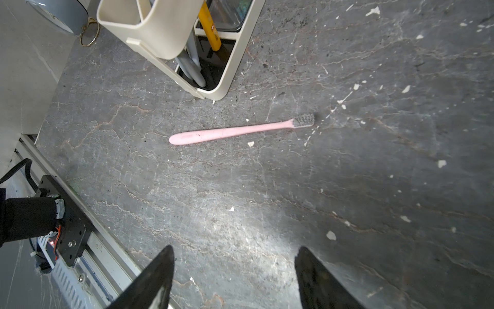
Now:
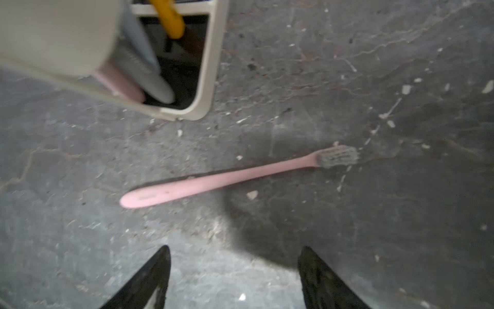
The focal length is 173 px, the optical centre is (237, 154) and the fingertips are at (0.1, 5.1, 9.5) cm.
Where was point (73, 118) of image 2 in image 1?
[150, 88]
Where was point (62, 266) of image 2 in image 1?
[122, 180]
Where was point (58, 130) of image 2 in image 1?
[139, 94]
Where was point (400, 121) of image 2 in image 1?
[350, 105]
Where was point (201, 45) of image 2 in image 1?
[229, 54]
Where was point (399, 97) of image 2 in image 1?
[351, 91]
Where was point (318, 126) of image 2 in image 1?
[298, 105]
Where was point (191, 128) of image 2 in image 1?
[220, 100]
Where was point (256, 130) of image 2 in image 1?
[261, 104]
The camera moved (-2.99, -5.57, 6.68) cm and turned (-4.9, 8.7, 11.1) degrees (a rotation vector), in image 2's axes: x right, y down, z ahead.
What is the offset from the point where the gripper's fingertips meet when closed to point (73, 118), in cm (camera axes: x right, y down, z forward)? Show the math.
In image 1: (150, 88)
Lens distortion: small, but non-square pixels can throw off triangulation
Estimated depth ≈ 18.0 cm
Right of the camera ≈ -17.1 cm
Down from the camera ≈ -3.5 cm
Offset = (right, down, depth) - fingertips = (-17.1, -3.5, 18.0) - (0.1, 5.1, 9.5) = (-17.2, -8.6, 8.5) cm
Between the fingers? no
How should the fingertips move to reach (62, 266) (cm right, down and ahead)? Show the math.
In image 1: (122, 180)
Lens distortion: small
Without the rotation = (122, 180) rotated by (4.9, -8.7, -11.1) degrees = (89, 194)
Disparity in y = 194 - 266 = -72 px
Pixels from centre = 194 - 154 = 40 px
Depth = (focal length · move down - pixels from centre · move ahead) / disparity = (173 · (-5.57) - 40 · 6.68) / (-72) = (-963.61 - 267.2) / (-72) = -1230.81 / (-72) = 17.1 cm
Right of the camera ≈ -17.3 cm
Down from the camera ≈ 10.3 cm
Offset = (right, down, depth) - fingertips = (-17.3, 10.3, 17.1) - (0.1, 5.1, 9.5) = (-17.4, 5.2, 7.6) cm
Between the fingers? no
